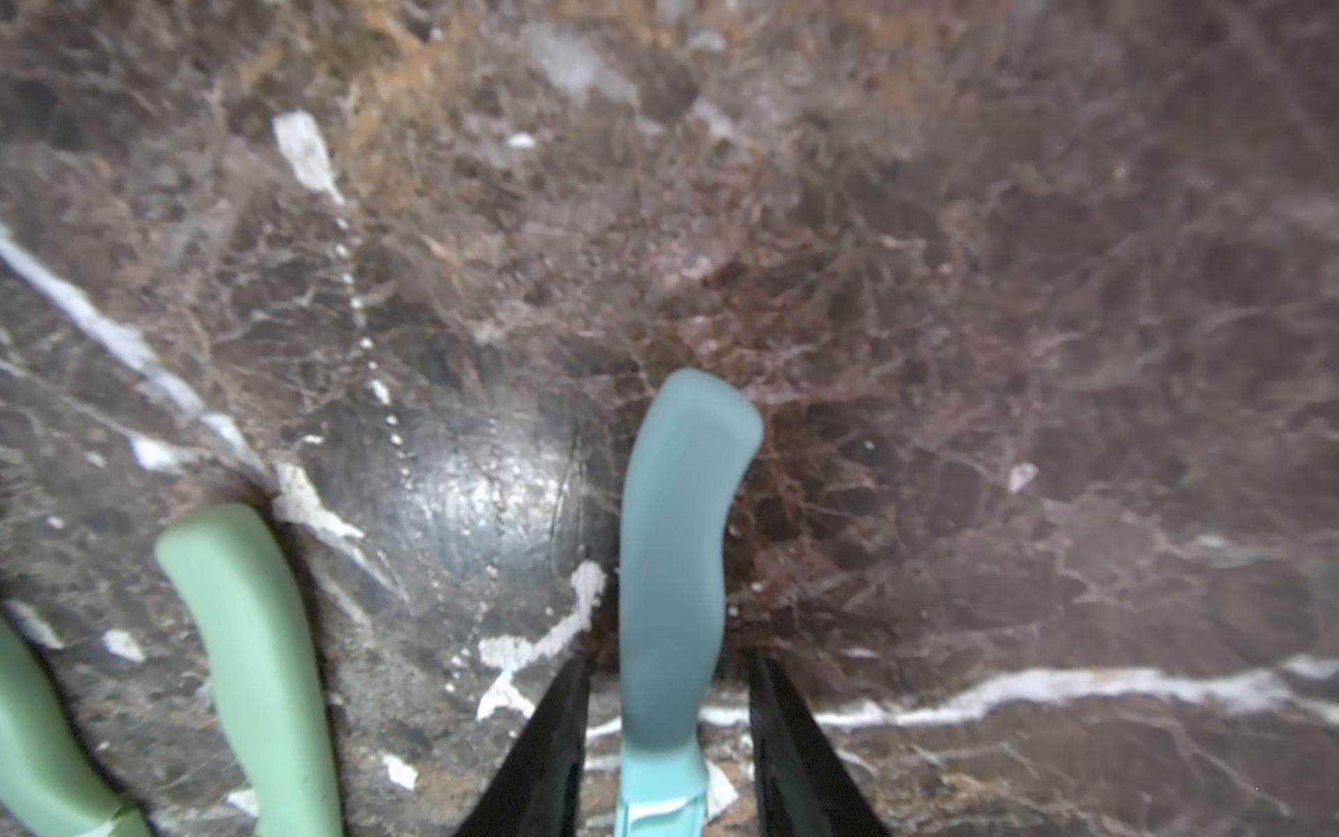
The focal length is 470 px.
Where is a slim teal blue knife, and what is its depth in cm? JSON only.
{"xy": [682, 506], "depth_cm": 7.3}
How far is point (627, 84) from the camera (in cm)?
6.4
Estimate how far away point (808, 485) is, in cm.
8.2
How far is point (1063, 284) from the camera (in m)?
0.070
